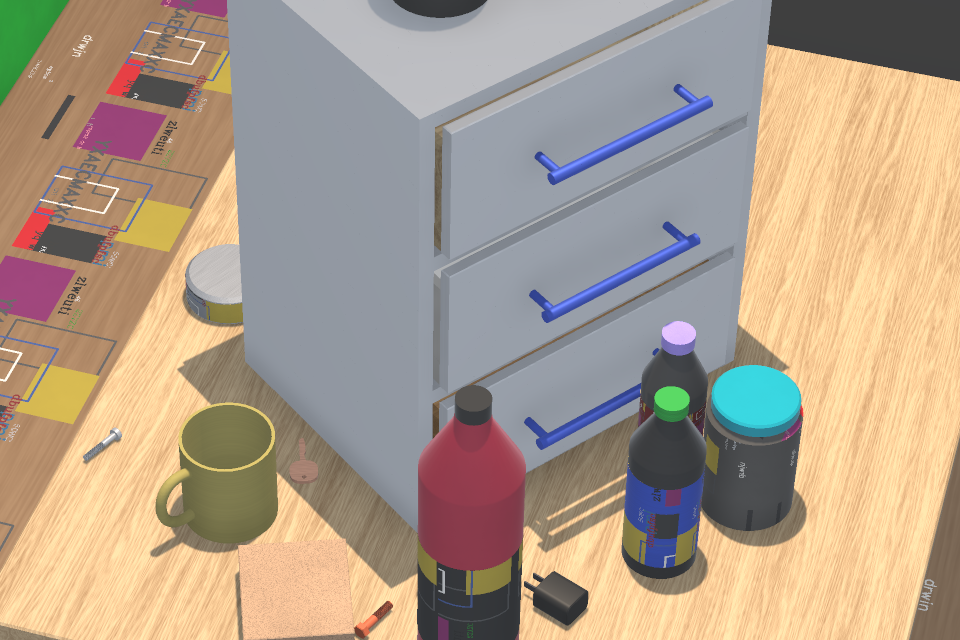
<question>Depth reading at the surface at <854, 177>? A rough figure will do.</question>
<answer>Maybe 306 cm.</answer>
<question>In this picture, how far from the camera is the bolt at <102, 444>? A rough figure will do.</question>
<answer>Looks like 276 cm.</answer>
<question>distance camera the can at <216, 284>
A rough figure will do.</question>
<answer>The can at <216, 284> sits about 288 cm away.</answer>
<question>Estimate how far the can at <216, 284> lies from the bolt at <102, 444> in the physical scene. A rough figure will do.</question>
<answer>About 21 cm.</answer>
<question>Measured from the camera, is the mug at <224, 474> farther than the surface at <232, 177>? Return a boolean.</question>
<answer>false</answer>
